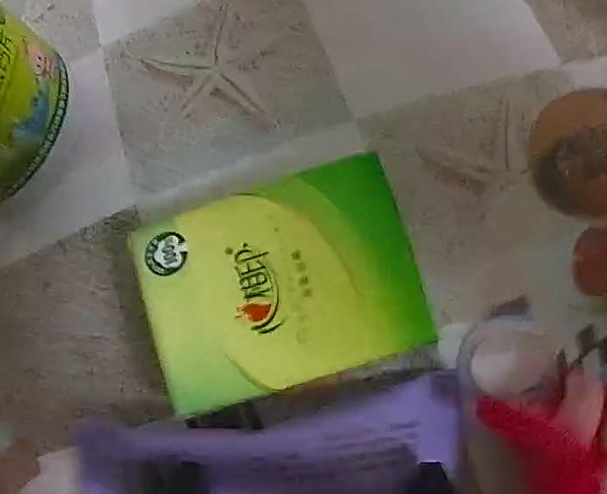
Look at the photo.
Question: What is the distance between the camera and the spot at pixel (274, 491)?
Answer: About 12.2 cm.

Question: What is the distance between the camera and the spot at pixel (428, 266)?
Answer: About 13.8 cm.

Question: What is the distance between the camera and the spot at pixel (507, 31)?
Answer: About 14.9 cm.

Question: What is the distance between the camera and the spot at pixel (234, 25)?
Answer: About 16.1 cm.

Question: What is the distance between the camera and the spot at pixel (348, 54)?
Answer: About 15.3 cm.

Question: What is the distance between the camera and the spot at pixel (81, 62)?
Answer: About 16.7 cm.

